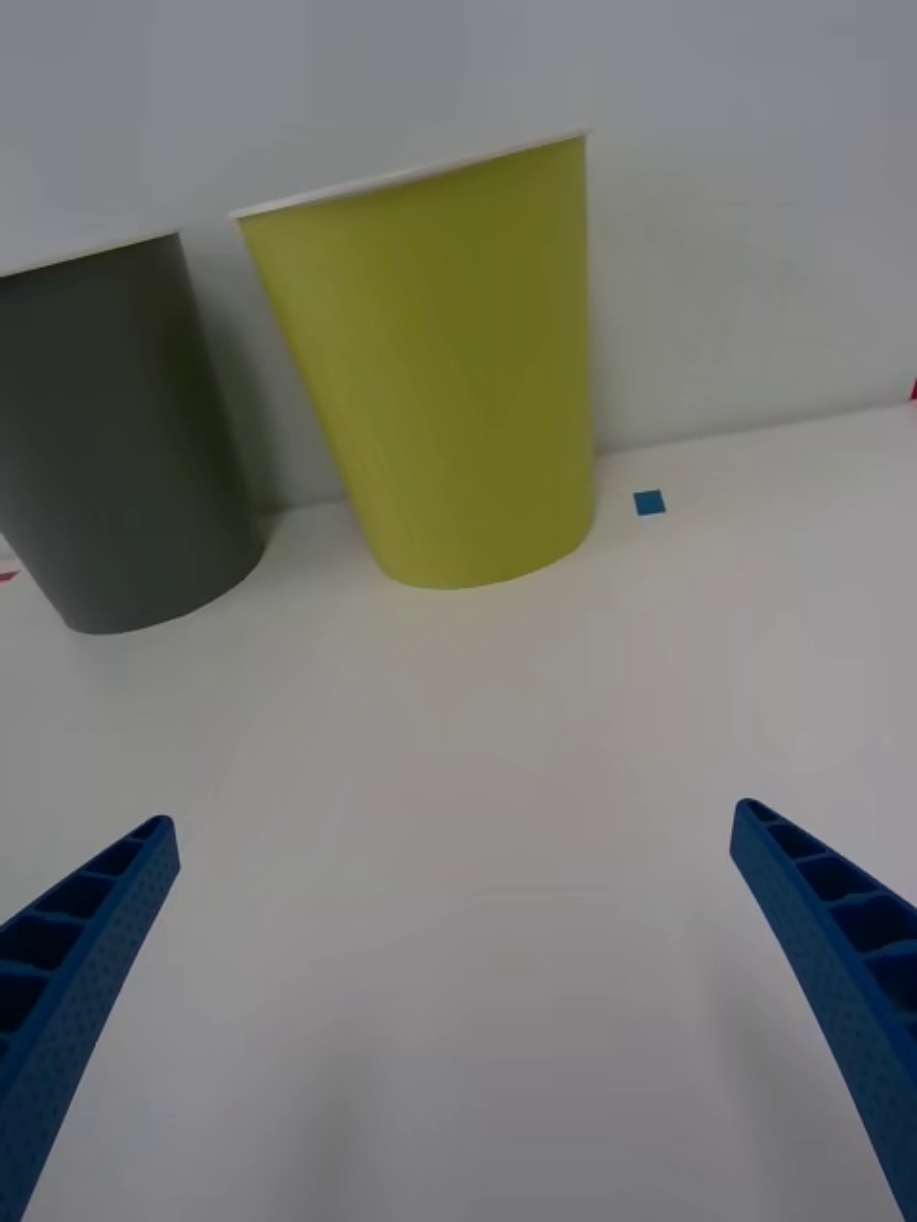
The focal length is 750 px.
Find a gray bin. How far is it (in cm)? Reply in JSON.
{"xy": [123, 442], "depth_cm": 45.1}
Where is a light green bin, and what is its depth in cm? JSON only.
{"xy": [449, 373], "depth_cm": 38.9}
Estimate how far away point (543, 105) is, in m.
0.475
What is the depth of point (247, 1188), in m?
0.209
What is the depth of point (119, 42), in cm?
46.9
